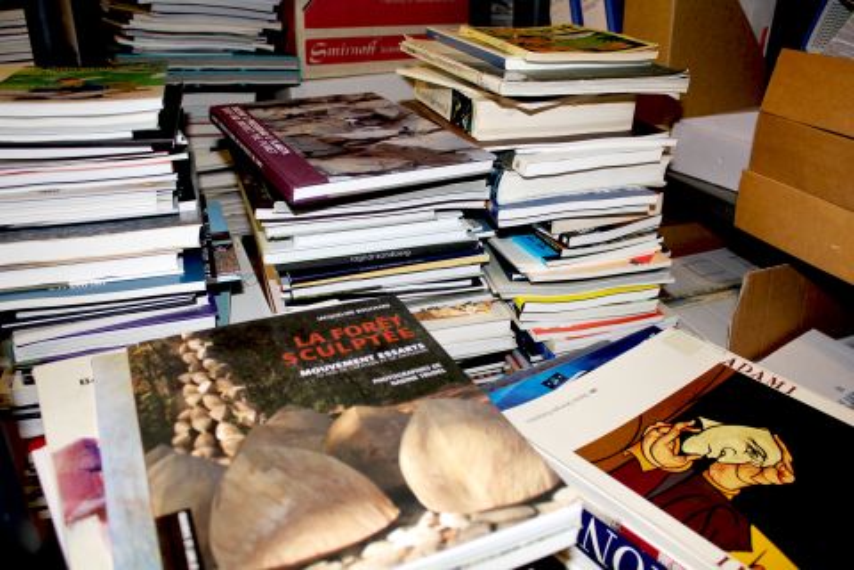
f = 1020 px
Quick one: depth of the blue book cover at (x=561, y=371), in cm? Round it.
103 centimeters
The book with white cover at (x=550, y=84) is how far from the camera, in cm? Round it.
104 centimeters
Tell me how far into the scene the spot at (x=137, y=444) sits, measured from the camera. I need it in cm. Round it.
80 centimeters
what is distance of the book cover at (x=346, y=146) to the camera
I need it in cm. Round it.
107 centimeters
